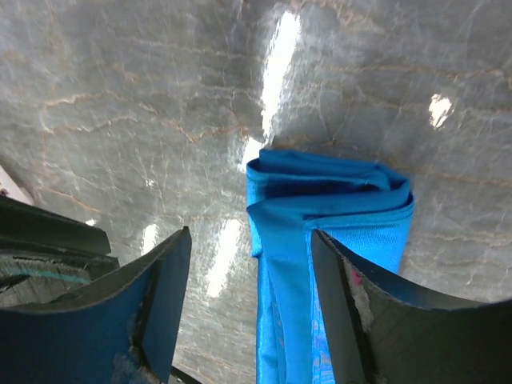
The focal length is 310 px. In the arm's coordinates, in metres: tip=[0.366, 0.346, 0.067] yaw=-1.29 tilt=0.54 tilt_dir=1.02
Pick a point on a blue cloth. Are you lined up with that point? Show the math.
Blue cloth: pixel (360, 202)
Going straight down, the gripper lands at: (264, 216)
Error right in the image: about 0.047 m
Error up in the image: about 0.014 m
Image right, in the arm's axes = (cos(yaw), sin(yaw)) = (cos(-1.29), sin(-1.29)) = (0.277, -0.961)
Image up, in the arm's axes = (-sin(yaw), cos(yaw)) = (0.961, 0.277)
Move = error right * image right + error up * image up = 0.047 * (0.277, -0.961) + 0.014 * (0.961, 0.277) = (0.026, -0.041) m
New position = tip + move = (0.366, 0.346) + (0.026, -0.041) = (0.392, 0.305) m
Length of the move = sqrt(0.026^2 + (-0.041)^2) = 0.049 m
Lined up (within 0.02 m)? 0.049 >= 0.02, so no
